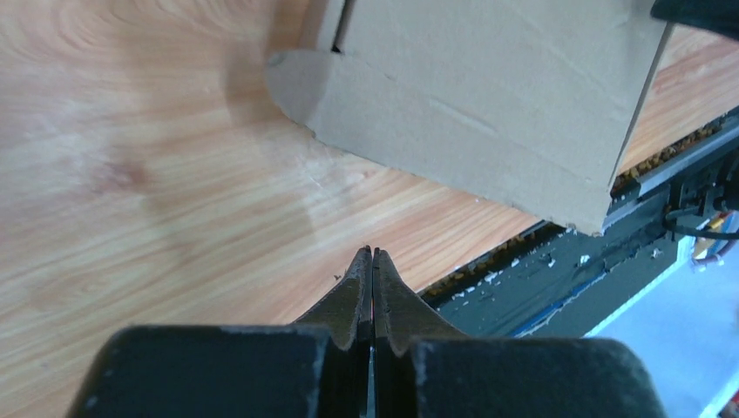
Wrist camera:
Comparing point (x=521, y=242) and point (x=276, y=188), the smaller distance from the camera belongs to point (x=276, y=188).
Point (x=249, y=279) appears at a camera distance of 6.6 inches.
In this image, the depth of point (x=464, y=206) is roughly 8.8 inches.
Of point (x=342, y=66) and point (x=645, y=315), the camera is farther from point (x=645, y=315).
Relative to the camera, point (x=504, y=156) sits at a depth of 6.8 inches.
